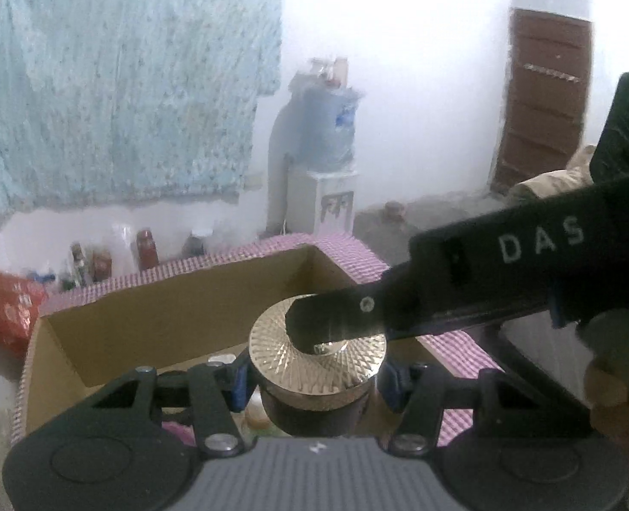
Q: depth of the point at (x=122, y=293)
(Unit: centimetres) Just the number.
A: 28.4
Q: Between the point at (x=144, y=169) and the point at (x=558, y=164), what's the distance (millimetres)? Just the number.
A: 2923
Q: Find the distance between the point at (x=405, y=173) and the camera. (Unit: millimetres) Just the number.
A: 2021
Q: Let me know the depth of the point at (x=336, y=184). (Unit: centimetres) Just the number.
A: 148.7
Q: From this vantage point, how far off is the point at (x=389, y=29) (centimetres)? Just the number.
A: 146.1
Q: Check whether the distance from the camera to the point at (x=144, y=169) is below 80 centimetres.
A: Nope
